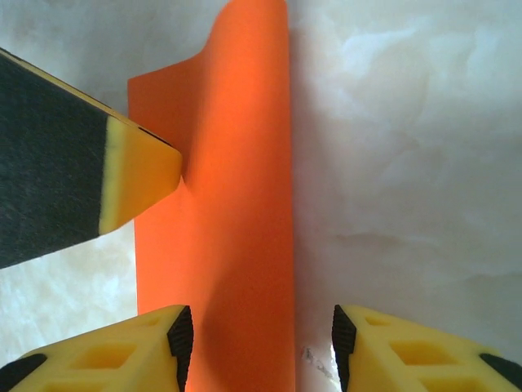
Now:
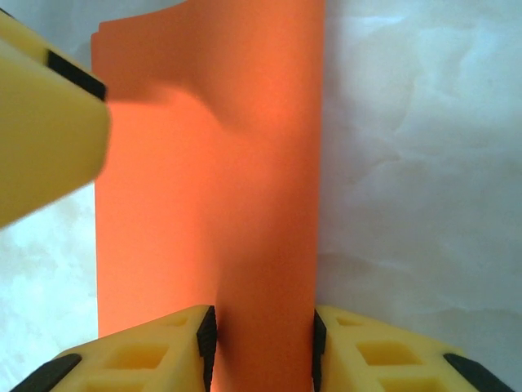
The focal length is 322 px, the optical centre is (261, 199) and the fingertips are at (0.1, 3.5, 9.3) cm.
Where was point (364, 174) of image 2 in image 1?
[388, 162]
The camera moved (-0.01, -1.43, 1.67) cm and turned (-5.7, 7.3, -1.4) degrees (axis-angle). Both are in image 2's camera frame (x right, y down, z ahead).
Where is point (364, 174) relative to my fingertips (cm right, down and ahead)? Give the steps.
Same point in image 1: (388, 162)
Lens distortion: small
With the camera's turn undone = (388, 162) rotated by (5.7, -7.3, 1.4) degrees = (345, 134)
Shift in y = 134 − 174 = -40 px
Pixels from centre = 134 − 199 = -65 px
Depth = (focal length × move down − pixels from centre × move ahead) / shift = (322 × (-1.43) − (-65) × 1.67) / (-40) = (-460.46 − (-108.55)) / (-40) = -351.91 / (-40) = 8.8 cm
Right of the camera = (x − centre x) × depth / focal length = (364 − 261) × 8.8 / 322 = 2.8 cm
Down from the camera = (y − centre y) × depth / focal length = (174 − 199) × 8.8 / 322 = -0.7 cm
From the fingertips = (right, down, depth) − fingertips = (2.8, -0.7, 8.8) − (0.1, 3.5, 9.3) = (2.7, -4.2, -0.5) cm
If I closed now, would that point be between the fingertips? no
